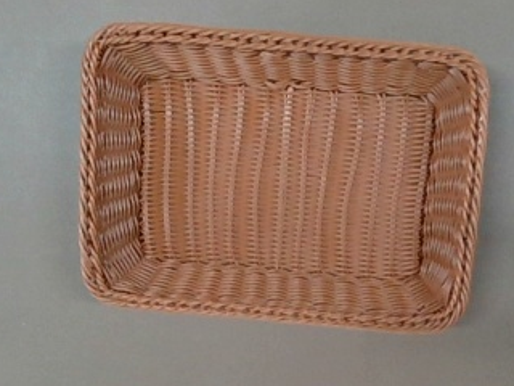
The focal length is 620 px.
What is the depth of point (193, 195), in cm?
60.0
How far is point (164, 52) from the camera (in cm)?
54.3
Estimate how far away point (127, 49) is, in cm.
53.6
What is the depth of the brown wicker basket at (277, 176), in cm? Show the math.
Physical size ≈ 34.4 cm
Edges: (82, 160), (479, 193)
Size in pixels = √((479 − 82)² + (193 − 160)²) = 398 px
Distance = focal length × physical size / size in pixels = 620 × 34.4 / 398 = 53.6 cm
